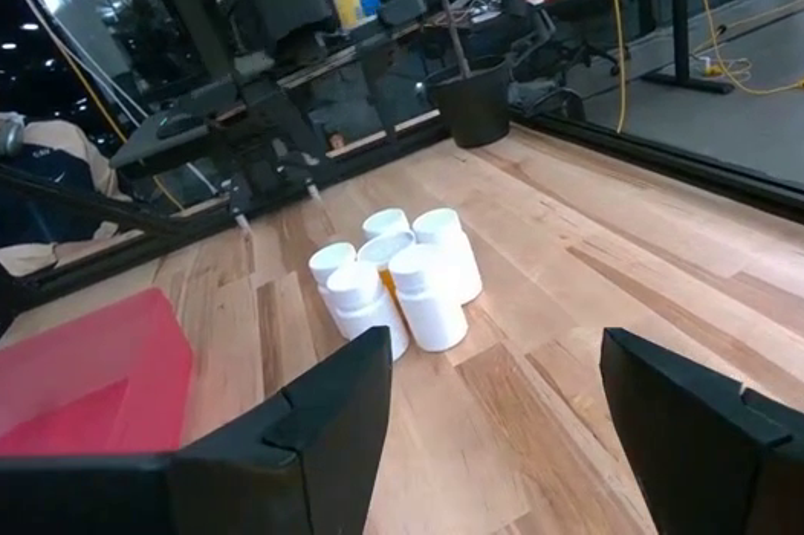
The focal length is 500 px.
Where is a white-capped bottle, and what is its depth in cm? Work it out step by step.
Location: (419, 268)
Edge pixels: (410, 248), (447, 348)
Size in the image = sqrt((447 - 410)^2 + (348 - 248)^2) = 107 px
Actual size: about 7.6 cm
Distance = focal length * actual size / size in the image = 500 * 7.6 / 107 = 35.5 cm
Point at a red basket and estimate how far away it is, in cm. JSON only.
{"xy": [78, 392], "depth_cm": 42.6}
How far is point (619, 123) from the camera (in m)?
2.86
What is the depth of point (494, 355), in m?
0.34
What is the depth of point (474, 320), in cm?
37.8
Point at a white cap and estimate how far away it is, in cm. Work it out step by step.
Location: (337, 254)
Edge pixels: (314, 273), (350, 243)
Size in the image = sqrt((350 - 314)^2 + (273 - 243)^2) = 47 px
Actual size: about 3.7 cm
Distance = focal length * actual size / size in the image = 500 * 3.7 / 47 = 39.4 cm
